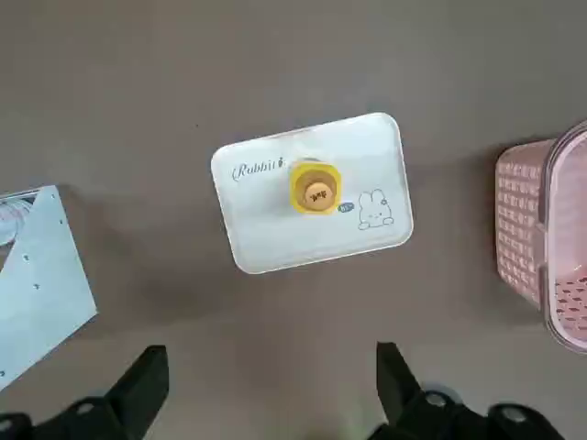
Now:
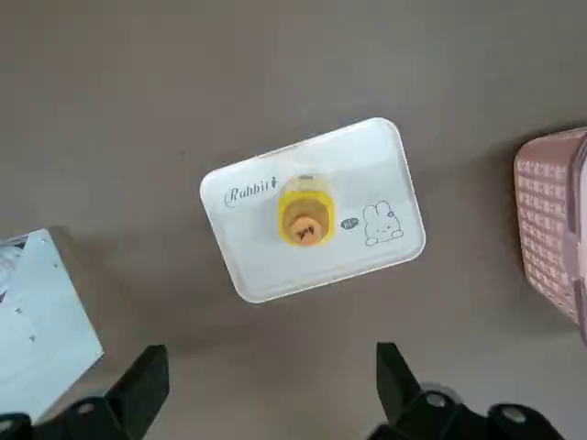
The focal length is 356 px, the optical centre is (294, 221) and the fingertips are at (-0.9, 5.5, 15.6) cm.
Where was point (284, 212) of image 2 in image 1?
[297, 181]
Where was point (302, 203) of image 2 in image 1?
[315, 173]
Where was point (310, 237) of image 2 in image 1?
[322, 201]
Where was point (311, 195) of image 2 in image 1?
[322, 168]
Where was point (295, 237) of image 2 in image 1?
[308, 201]
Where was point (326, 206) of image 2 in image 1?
[335, 179]
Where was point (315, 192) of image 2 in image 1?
[327, 165]
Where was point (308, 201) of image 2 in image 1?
[320, 171]
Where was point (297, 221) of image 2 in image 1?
[312, 186]
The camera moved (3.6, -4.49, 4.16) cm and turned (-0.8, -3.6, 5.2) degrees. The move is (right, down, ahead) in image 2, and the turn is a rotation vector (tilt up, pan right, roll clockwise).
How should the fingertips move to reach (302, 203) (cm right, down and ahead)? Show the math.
In image 1: (315, 173)
Lens distortion: small
Without the rotation = (315, 173) rotated by (0.8, 3.6, -5.2) degrees = (333, 165)
Disparity in y = 165 - 203 = -38 px
Pixels from centre = 165 - 221 = -56 px
Depth = (focal length · move down - pixels from centre · move ahead) / disparity = (356 · (-4.49) - (-56) · 4.16) / (-38) = (-1598.44 - (-232.96)) / (-38) = -1365.48 / (-38) = 35.9 cm
Right of the camera = (x - centre x) · depth / focal length = (302 - 294) · 35.9 / 356 = 0.8 cm
Down from the camera = (y - centre y) · depth / focal length = (203 - 221) · 35.9 / 356 = -1.8 cm
From the fingertips = (right, down, depth) - fingertips = (0.8, -1.8, 35.9) - (-0.9, 5.5, 15.6) = (1.7, -7.3, 20.3) cm
Between the fingers? no
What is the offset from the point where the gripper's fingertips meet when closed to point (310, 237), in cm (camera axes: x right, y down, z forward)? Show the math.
In image 1: (322, 201)
Lens distortion: small
Without the rotation = (322, 201) rotated by (0.8, 3.6, -5.2) degrees = (342, 192)
Disparity in y = 192 - 237 = -45 px
Pixels from centre = 192 - 221 = -29 px
Depth = (focal length · move down - pixels from centre · move ahead) / disparity = (356 · (-4.49) - (-29) · 4.16) / (-45) = (-1598.44 - (-120.64)) / (-45) = -1477.8 / (-45) = 32.8 cm
Right of the camera = (x - centre x) · depth / focal length = (310 - 294) · 32.8 / 356 = 1.5 cm
Down from the camera = (y - centre y) · depth / focal length = (237 - 221) · 32.8 / 356 = 1.5 cm
From the fingertips = (right, down, depth) - fingertips = (1.5, 1.5, 32.8) - (-0.9, 5.5, 15.6) = (2.4, -4.0, 17.2) cm
Between the fingers? no
